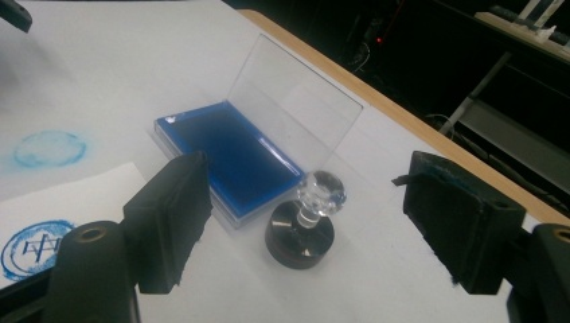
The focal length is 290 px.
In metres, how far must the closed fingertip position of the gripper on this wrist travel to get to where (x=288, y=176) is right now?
0.163

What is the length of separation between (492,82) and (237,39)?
1428 mm

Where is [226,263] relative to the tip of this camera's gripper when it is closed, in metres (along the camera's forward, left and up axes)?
(0.104, 0.052, -0.069)

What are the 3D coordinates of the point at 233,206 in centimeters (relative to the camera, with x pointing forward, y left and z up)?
(23.6, 4.1, -3.7)

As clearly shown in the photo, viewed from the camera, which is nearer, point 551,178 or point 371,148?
point 371,148

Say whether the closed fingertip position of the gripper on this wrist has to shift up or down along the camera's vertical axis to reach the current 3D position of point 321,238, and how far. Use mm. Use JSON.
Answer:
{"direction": "down", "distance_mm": 53}

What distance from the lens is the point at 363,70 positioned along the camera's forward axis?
198.8cm

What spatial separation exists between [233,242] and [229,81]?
0.243 meters

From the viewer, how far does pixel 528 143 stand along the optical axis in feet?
4.531

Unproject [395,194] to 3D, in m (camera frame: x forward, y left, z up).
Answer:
(0.323, -0.123, -0.037)

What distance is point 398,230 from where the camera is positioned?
11.24 inches

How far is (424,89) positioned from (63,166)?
1871 millimetres

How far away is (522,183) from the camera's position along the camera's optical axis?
1.447 m

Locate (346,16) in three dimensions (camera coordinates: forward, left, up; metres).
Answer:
(1.472, -0.312, 0.730)

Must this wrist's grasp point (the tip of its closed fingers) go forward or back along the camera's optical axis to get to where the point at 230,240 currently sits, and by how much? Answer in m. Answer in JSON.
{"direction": "forward", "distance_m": 0.118}

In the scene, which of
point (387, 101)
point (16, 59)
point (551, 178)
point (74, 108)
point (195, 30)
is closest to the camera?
point (74, 108)

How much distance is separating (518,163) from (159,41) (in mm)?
1695

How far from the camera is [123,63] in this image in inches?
14.08

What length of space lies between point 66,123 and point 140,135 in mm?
65

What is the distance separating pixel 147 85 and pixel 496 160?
5.624ft

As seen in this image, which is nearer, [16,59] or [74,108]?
[74,108]

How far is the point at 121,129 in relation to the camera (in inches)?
11.08

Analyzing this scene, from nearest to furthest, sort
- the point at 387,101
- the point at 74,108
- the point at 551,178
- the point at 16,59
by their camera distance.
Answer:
the point at 74,108 → the point at 16,59 → the point at 387,101 → the point at 551,178

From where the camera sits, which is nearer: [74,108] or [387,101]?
[74,108]

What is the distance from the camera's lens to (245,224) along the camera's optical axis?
0.789 ft

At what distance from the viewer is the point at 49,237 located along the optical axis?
19.5 centimetres

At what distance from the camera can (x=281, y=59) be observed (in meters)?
0.295
